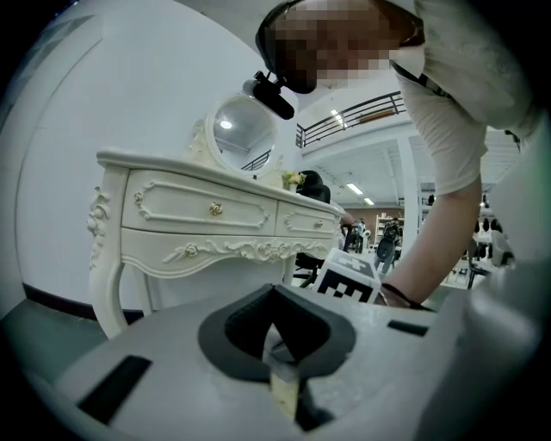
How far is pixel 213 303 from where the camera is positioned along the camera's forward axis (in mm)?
696

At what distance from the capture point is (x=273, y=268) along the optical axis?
993 mm

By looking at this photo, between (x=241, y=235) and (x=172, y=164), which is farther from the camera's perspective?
(x=241, y=235)

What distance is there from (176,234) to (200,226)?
55 millimetres

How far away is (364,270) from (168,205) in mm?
341

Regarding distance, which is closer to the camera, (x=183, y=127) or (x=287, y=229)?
(x=287, y=229)

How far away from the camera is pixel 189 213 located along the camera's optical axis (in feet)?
0.815

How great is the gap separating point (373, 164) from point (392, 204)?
337.3 cm

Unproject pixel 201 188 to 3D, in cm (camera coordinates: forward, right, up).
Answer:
(26.1, -16.2, 7.3)

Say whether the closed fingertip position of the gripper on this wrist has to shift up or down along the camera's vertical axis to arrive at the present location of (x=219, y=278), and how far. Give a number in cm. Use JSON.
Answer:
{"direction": "down", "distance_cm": 30.4}

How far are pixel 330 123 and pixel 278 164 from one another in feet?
10.821

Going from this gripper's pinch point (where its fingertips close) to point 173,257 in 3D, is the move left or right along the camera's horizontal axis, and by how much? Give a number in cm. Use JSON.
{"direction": "left", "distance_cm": 21.9}

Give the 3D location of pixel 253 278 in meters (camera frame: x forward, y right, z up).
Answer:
(0.883, -0.154, -0.416)

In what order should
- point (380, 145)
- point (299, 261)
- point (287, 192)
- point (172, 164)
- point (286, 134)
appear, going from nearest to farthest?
1. point (172, 164)
2. point (287, 192)
3. point (286, 134)
4. point (299, 261)
5. point (380, 145)

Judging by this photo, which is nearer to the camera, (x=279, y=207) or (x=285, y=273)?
(x=279, y=207)

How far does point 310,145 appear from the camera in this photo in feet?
10.460

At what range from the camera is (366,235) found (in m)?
5.240

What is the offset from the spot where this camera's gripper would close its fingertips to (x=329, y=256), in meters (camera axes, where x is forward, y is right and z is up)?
(0.032, 0.055, 0.012)

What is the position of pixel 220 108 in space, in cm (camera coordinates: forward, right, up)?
(64.5, -34.7, 72.1)

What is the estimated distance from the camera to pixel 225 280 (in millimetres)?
757

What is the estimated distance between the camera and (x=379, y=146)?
6.574ft

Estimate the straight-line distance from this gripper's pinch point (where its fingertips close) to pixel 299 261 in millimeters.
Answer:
1166

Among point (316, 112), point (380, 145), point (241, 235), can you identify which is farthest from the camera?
point (316, 112)

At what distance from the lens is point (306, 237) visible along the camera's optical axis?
0.520 m

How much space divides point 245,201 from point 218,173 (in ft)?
0.349

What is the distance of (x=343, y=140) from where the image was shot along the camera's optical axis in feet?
8.080

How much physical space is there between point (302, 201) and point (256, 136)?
2.273ft
